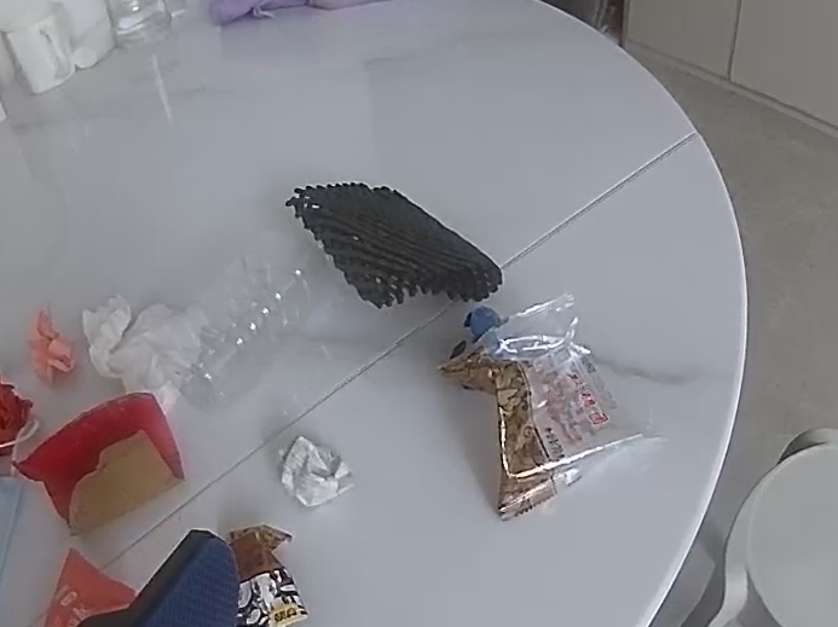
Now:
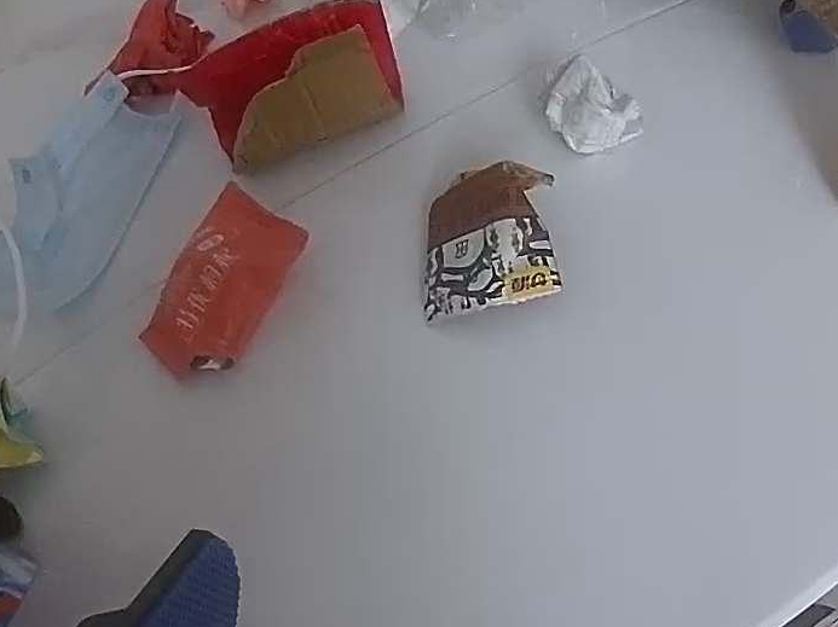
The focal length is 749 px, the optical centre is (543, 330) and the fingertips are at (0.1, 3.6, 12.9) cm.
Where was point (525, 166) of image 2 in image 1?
[271, 528]
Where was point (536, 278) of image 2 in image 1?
[289, 611]
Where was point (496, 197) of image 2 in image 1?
[253, 559]
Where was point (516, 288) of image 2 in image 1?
[278, 619]
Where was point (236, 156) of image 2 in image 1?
[71, 524]
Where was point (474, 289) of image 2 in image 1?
[250, 623]
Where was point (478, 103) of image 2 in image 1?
[236, 469]
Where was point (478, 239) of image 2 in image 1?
[246, 589]
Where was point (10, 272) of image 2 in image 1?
out of view
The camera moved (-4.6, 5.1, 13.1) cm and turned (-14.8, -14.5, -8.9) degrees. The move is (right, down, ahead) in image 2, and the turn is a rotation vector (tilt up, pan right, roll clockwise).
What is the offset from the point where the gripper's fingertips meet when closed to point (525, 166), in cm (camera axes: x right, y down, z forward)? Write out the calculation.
Match in image 1: (271, 528)
Lens distortion: too large to triangulate
Estimated depth ≈ 27.8 cm
Right of the camera = (x - centre x) × depth / focal length = (525 - 543) × 27.8 / 749 = -0.7 cm
Down from the camera = (y - centre y) × depth / focal length = (166 - 330) × 27.8 / 749 = -6.1 cm
Offset = (right, down, depth) - fingertips = (-0.7, -6.1, 27.8) - (0.1, 3.6, 12.9) = (-0.8, -9.7, 14.9) cm
Between the fingers? no
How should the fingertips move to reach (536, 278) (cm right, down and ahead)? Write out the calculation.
Match in image 1: (289, 611)
Lens distortion: too large to triangulate
Estimated depth ≈ 26.0 cm
Right of the camera = (x - centre x) × depth / focal length = (536 - 543) × 26.0 / 749 = -0.2 cm
Down from the camera = (y - centre y) × depth / focal length = (278 - 330) × 26.0 / 749 = -1.8 cm
Offset = (right, down, depth) - fingertips = (-0.2, -1.8, 26.0) - (0.1, 3.6, 12.9) = (-0.3, -5.4, 13.1) cm
Between the fingers? no
